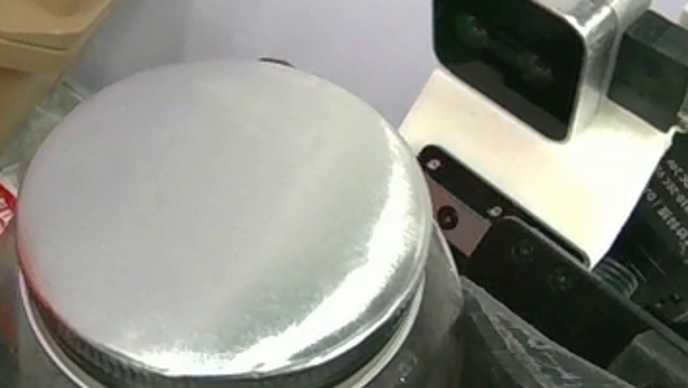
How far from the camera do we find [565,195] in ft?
0.666

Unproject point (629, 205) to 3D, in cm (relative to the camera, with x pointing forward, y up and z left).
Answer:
(20.0, -0.3, -6.6)

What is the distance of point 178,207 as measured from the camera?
0.104m

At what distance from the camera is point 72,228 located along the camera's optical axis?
100 mm

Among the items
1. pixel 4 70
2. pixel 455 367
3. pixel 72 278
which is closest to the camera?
pixel 72 278

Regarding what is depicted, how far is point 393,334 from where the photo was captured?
0.344 ft

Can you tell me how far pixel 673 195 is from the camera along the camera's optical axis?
0.793ft

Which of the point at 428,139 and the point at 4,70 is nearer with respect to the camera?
the point at 428,139

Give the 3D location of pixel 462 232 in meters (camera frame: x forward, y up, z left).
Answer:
(0.205, -0.009, -0.028)

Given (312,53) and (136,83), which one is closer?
(136,83)

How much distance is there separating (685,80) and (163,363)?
139 millimetres

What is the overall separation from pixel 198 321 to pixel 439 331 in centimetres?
3.9

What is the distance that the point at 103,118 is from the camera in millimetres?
111

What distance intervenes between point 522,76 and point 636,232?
0.259 ft

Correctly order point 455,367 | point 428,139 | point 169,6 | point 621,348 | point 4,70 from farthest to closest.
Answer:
point 169,6
point 4,70
point 428,139
point 621,348
point 455,367

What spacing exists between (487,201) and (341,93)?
3.84 inches

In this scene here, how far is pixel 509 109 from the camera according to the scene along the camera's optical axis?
20.8cm

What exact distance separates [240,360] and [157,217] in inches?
0.87

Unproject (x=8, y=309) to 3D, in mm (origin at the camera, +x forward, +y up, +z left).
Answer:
(106, -15, 44)

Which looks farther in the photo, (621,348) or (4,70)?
(4,70)

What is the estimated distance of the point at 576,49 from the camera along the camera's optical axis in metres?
0.177

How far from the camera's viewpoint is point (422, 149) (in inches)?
8.64

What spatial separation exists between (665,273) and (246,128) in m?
0.176
